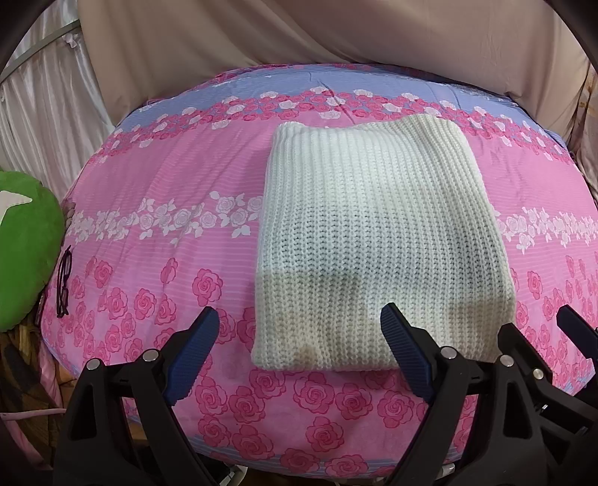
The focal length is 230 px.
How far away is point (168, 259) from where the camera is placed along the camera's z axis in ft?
0.742

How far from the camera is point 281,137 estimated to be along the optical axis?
23.1 centimetres

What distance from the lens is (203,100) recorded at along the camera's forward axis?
0.432m

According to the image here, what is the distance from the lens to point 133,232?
9.89 inches

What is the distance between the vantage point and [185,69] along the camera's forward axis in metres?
0.488

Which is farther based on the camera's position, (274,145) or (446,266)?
(274,145)

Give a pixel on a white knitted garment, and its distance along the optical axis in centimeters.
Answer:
(378,239), 15.5 centimeters

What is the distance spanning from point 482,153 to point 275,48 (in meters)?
0.568

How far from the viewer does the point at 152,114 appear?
456 mm

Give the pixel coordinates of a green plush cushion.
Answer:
(26, 247)

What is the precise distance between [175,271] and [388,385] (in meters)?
0.227

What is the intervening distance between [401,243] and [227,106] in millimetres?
425

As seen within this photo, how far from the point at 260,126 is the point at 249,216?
183 millimetres

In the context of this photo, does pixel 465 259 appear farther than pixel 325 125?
No

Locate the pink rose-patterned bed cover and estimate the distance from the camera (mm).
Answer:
(168, 232), 245 mm

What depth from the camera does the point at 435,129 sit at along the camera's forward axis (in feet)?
0.600

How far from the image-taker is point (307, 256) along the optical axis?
15.8 cm

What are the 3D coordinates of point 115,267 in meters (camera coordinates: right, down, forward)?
(-0.235, 0.030, 0.227)

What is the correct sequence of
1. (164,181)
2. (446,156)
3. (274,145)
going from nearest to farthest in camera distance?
(446,156) < (274,145) < (164,181)

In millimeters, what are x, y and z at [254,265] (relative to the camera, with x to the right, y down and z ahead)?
(-42, 20, 217)
